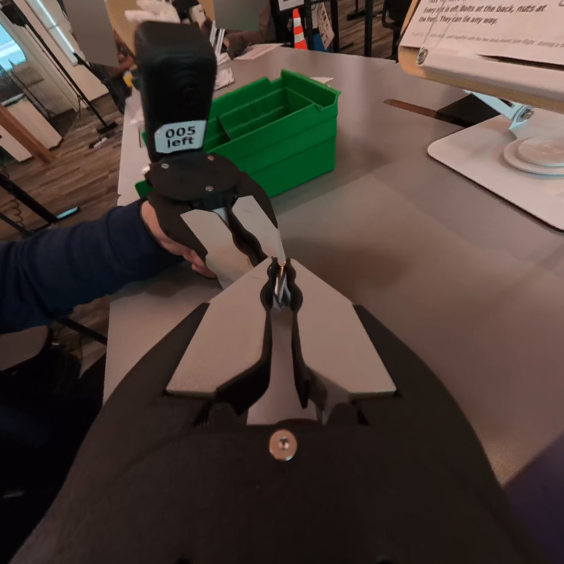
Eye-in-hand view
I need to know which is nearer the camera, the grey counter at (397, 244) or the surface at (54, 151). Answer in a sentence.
Of the grey counter at (397, 244) and the surface at (54, 151), the one in front from the camera's view is the grey counter at (397, 244).
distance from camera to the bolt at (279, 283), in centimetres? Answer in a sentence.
Looking through the camera, the bolt at (279, 283) is about 13.5cm away.
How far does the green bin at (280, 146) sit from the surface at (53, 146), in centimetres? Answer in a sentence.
The surface at (53, 146) and the green bin at (280, 146) sit about 633.2cm from each other.
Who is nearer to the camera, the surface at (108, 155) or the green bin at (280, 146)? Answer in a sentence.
Out of the surface at (108, 155) and the green bin at (280, 146), closest to the camera is the green bin at (280, 146).
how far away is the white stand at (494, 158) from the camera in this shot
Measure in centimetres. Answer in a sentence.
Seen from the camera, the white stand at (494, 158) lies at a depth of 29.8cm.
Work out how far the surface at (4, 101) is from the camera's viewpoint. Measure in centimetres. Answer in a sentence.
Measured from the camera, the surface at (4, 101) is 393.1cm away.
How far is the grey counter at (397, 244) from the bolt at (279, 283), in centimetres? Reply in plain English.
Straight-line distance, the grey counter at (397, 244) to the bolt at (279, 283): 18.7cm.
